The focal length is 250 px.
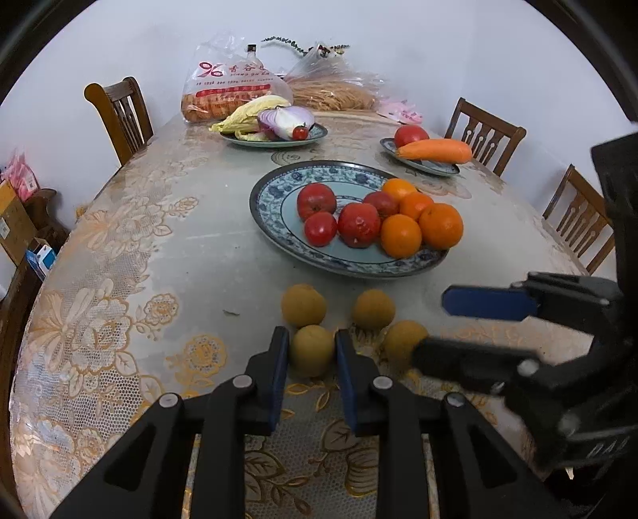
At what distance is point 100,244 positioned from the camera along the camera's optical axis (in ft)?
0.548

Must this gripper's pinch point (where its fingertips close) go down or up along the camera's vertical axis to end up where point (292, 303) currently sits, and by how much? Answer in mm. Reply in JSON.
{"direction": "up", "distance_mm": 19}

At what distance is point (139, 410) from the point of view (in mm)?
90

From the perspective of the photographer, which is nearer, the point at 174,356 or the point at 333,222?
the point at 174,356

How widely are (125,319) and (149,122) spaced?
3.270ft

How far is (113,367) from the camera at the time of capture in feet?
0.336

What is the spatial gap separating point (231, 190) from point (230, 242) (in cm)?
8.4

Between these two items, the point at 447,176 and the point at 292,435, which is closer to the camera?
the point at 292,435

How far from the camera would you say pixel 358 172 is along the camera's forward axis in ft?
0.843

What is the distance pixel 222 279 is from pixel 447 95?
5.662 ft

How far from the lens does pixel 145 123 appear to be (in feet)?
2.227

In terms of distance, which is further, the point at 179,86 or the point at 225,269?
the point at 179,86

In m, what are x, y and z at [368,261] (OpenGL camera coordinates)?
(0.043, 0.008, -0.169)

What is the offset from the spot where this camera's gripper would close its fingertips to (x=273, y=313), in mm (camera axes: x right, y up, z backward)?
(-20, 11, -12)

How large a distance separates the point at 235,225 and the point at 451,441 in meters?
0.199

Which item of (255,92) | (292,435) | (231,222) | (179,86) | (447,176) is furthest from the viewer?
(179,86)

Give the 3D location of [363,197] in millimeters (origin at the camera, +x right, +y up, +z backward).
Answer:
(56, 77, -234)

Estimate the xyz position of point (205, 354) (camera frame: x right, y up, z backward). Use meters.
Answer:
(-0.056, -0.044, -0.120)

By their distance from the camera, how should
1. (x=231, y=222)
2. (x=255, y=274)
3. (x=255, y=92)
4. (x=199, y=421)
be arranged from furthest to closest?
(x=255, y=92), (x=231, y=222), (x=255, y=274), (x=199, y=421)

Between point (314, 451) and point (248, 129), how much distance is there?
37.9 cm

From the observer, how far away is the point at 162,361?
0.368 ft

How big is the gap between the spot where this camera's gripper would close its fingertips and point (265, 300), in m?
0.036

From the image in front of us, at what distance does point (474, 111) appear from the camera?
2.600 ft

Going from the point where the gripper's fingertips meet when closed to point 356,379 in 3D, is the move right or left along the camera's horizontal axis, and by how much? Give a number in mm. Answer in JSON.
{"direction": "right", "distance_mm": 18}

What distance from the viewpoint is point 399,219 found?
0.160 m

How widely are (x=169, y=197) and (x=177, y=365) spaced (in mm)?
187

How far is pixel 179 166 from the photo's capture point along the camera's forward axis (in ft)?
0.906
